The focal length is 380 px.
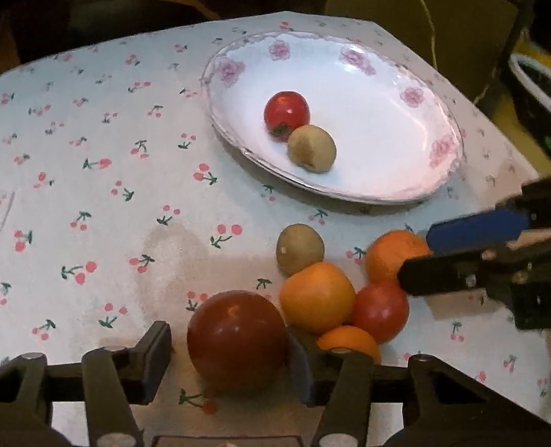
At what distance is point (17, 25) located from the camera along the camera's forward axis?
275 mm

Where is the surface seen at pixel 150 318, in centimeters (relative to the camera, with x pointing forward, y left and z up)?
(16.6, 5.8, -4.4)

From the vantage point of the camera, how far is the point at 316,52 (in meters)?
0.30

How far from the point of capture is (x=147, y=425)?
0.14m

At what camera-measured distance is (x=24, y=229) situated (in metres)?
0.18

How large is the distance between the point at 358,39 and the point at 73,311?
0.38 meters

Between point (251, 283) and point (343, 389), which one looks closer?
point (343, 389)

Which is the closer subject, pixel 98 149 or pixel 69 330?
pixel 69 330

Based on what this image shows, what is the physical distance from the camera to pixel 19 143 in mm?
215

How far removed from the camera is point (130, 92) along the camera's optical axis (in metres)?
0.26

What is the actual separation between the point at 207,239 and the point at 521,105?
620 mm

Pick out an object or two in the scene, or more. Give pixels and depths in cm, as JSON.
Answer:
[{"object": "small tomato", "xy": [379, 311], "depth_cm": 16.8}, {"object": "red tomato", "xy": [287, 112], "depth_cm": 22.9}, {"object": "brown round fruit", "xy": [310, 146], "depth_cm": 21.6}, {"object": "dark red fruit", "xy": [235, 339], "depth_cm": 13.0}, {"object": "cherry-print cloth", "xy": [21, 222], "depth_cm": 17.9}, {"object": "white flowered plate", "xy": [420, 175], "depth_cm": 23.9}]

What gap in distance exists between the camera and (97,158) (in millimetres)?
218

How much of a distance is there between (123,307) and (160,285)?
2.2cm

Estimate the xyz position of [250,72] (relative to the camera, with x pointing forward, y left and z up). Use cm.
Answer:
(27.3, 1.7, 11.5)

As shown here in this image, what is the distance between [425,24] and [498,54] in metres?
0.26

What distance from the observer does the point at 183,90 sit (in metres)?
0.27

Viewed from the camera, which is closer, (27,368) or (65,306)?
(27,368)
